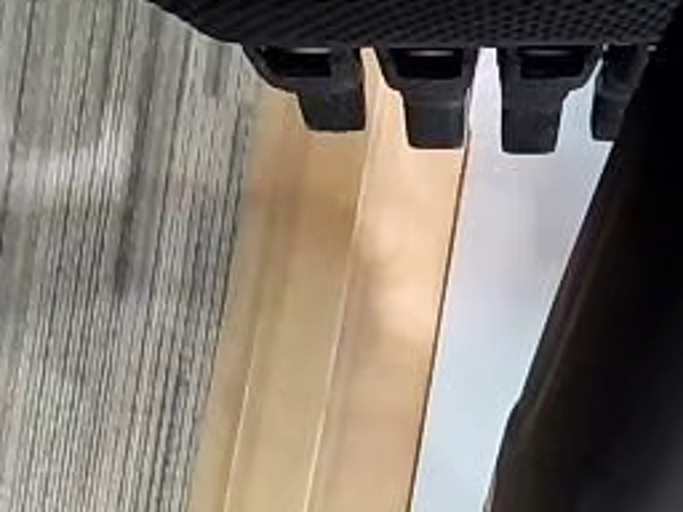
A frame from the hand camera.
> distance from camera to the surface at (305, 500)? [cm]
44.3 centimeters
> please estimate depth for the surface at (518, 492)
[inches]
2.8 inches
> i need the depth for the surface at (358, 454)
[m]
0.446 meters
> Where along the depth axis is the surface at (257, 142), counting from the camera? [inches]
22.2 inches
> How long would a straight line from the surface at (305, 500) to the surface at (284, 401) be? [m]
0.057 meters
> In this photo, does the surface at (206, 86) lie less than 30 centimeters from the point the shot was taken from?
no
